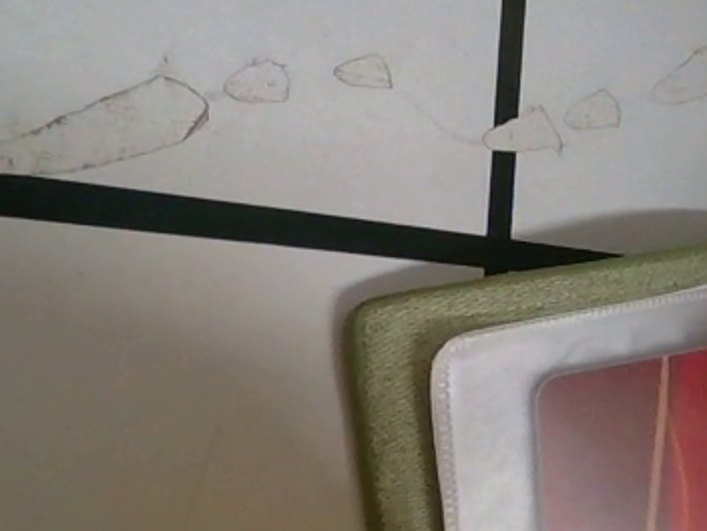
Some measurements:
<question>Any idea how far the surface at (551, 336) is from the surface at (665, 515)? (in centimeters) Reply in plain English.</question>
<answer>Measured point to point, the surface at (551, 336) and the surface at (665, 515) are 3.0 cm apart.</answer>
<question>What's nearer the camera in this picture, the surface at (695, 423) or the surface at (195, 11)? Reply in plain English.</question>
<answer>Between the surface at (195, 11) and the surface at (695, 423), the nearer to the camera turns out to be the surface at (195, 11).</answer>
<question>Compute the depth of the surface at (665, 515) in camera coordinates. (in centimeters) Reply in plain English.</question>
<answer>Along the camera's viewing axis, the surface at (665, 515) is 10.1 cm out.</answer>
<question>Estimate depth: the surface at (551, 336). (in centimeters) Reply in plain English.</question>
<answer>The range from the camera to the surface at (551, 336) is 9.7 cm.</answer>
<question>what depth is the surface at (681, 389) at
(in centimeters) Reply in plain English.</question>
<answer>The camera is separated from the surface at (681, 389) by 10.2 cm.</answer>
